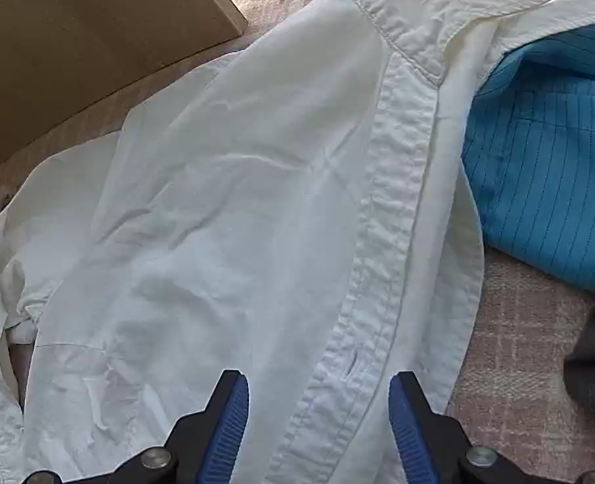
Prompt: Range to the spot at <342, 471>? (Unit: inches)
Response: 4.1

Prompt: closer one? the spot at <51, 96> / the spot at <349, 250>
Response: spot at <349, 250>

Prompt: distance camera the spot at <186, 375>
(Unit: inches)
Response: 5.7

Prompt: distance from the spot at <313, 289> to the spot at <342, 471>? (Unit: inches)
Response: 2.2

Prompt: Could you check if the spot at <337, 100> is closer to the camera than 9 inches? Answer yes or no.
Response: Yes

Prompt: From the camera, how far is the spot at <347, 173>? (Unit: inches)
Response: 5.2

